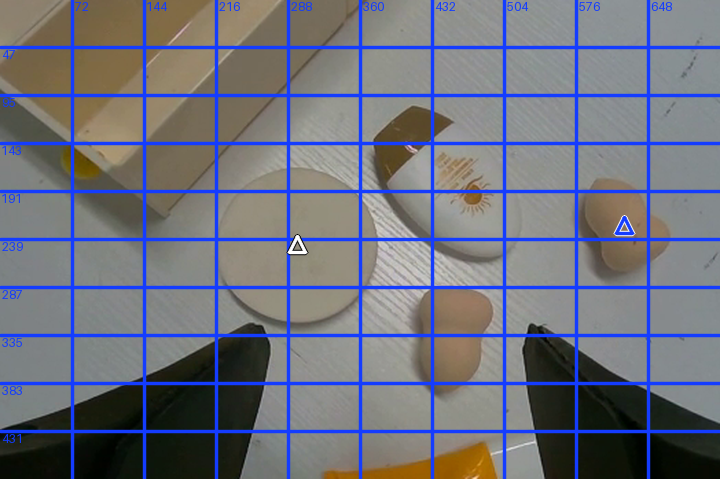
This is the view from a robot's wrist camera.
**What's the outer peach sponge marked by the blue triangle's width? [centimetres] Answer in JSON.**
{"result_cm": 3.3}

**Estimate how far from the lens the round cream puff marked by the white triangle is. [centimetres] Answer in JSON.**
{"result_cm": 29.9}

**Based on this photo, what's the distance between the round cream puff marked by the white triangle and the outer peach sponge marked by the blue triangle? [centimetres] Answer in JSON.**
{"result_cm": 18.3}

